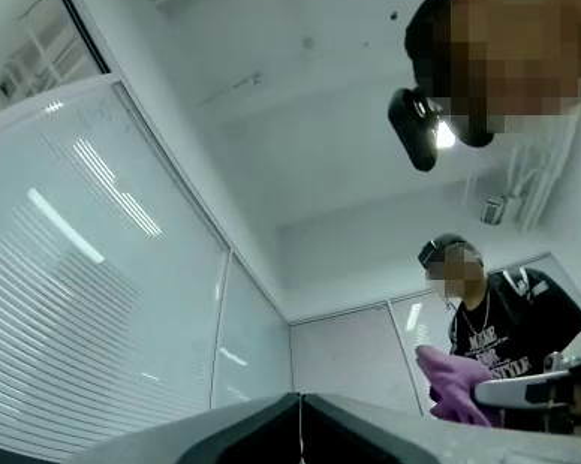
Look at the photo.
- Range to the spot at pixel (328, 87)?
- ~7.5 feet.
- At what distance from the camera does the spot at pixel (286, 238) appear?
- ~11.2 feet.
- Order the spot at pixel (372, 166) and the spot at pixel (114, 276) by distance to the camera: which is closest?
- The spot at pixel (114, 276).
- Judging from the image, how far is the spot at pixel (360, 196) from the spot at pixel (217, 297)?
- ~8.6 feet.
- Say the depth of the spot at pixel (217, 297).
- ~4.4 feet.
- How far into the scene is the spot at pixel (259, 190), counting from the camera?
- ~9.9 feet.
